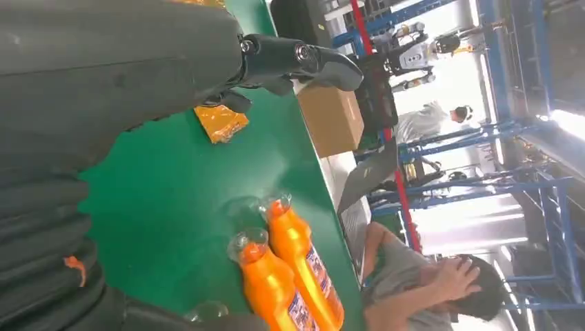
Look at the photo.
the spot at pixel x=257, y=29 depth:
0.71 m.
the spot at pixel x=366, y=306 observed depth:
0.91 m.
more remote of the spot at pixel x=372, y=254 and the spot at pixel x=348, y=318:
The spot at pixel x=372, y=254.
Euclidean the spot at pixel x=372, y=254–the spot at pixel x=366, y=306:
0.20 m.
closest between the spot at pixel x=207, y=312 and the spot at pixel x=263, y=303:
The spot at pixel x=207, y=312.
